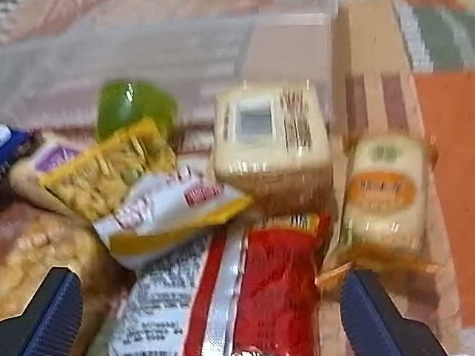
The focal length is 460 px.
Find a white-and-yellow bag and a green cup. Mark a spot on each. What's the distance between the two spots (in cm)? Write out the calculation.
White-and-yellow bag: pixel (171, 212), depth: about 17.4 cm
Green cup: pixel (134, 108), depth: about 23.9 cm
Difference in the image plane: about 5.4 cm
Depth difference = 23.9 - 17.4 = 6.5 cm
Straight-line distance = sqrt(difference in the image plane^2 + depth difference^2) = sqrt(5.4^2 + 6.5^2) = 8.5 cm
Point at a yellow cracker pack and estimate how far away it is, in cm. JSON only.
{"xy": [271, 138], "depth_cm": 19.0}
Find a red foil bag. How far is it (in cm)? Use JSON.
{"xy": [230, 334], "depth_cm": 14.0}
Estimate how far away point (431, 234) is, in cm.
19.1
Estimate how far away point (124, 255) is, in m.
0.17
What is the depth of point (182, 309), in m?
0.15
